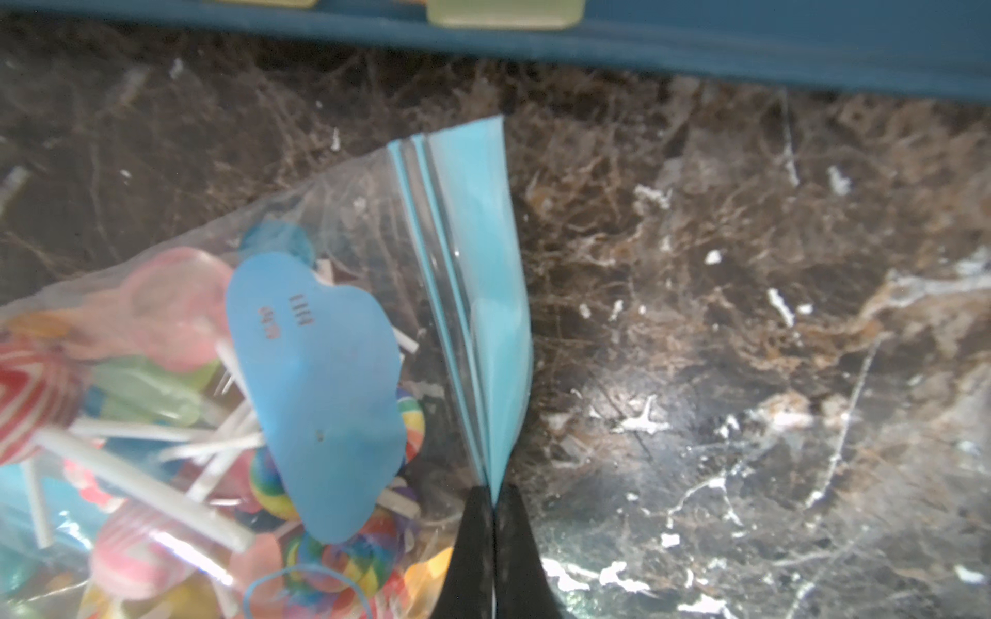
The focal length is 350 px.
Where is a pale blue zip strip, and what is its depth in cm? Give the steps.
Pixel: (394, 145)
Edge pixels: (393, 142), (483, 483)
Apparent size = sqrt((483 - 393)**2 + (483 - 142)**2) = 353 px
Real size ~ 8.3 cm
Distance from the camera = focal length * real size / apparent size = 350 * 8.3 / 353 = 8.2 cm
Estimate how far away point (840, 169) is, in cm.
7.5
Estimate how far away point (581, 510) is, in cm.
9.6
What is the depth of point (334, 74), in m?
0.074
